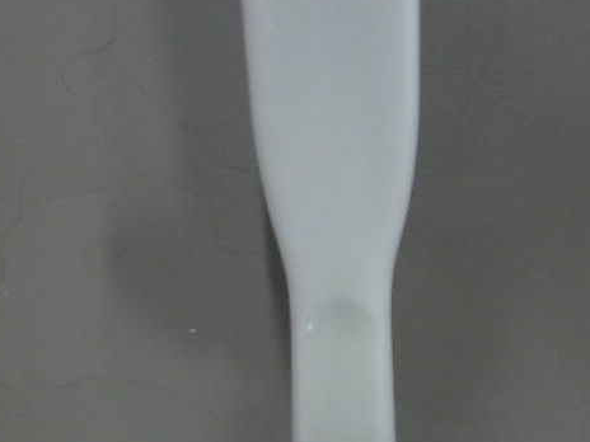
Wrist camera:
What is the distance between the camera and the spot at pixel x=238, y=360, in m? Roughly 0.218 m.
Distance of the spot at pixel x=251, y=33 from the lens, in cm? I'd say 12.8 cm.
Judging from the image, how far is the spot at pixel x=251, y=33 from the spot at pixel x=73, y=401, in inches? Roughly 6.4 in.
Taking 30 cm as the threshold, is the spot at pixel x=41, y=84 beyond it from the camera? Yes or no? No
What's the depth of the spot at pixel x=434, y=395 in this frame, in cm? 21.5 cm or so.
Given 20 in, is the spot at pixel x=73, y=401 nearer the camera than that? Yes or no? Yes
